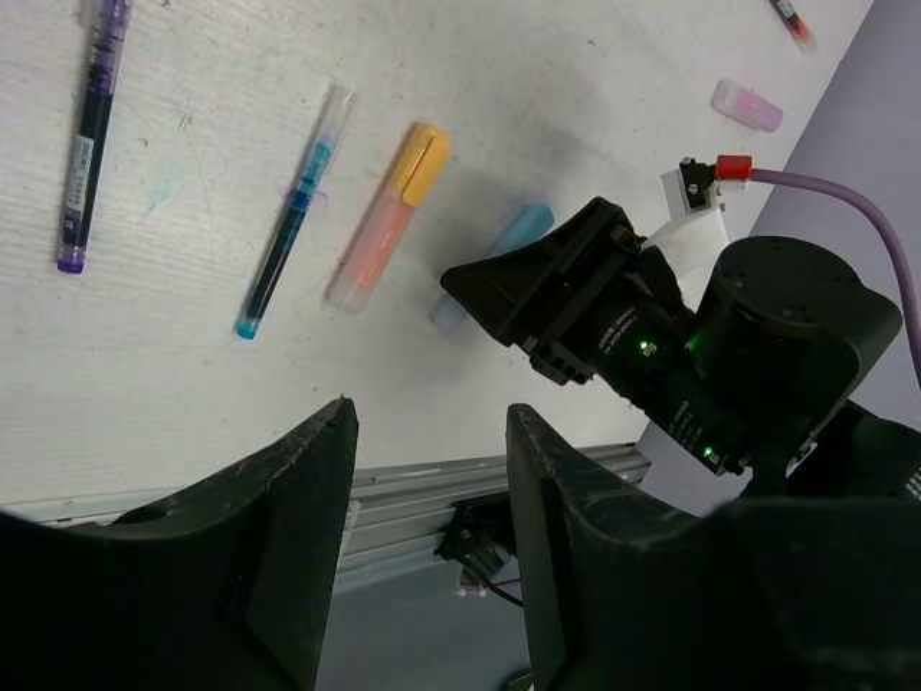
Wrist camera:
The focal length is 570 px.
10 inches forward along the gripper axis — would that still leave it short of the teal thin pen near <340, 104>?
no
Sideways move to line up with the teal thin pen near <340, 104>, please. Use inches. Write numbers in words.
left: two inches
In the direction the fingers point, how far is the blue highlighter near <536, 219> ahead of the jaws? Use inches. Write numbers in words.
ten inches
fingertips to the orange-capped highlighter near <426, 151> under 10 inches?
yes
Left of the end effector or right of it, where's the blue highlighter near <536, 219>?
right
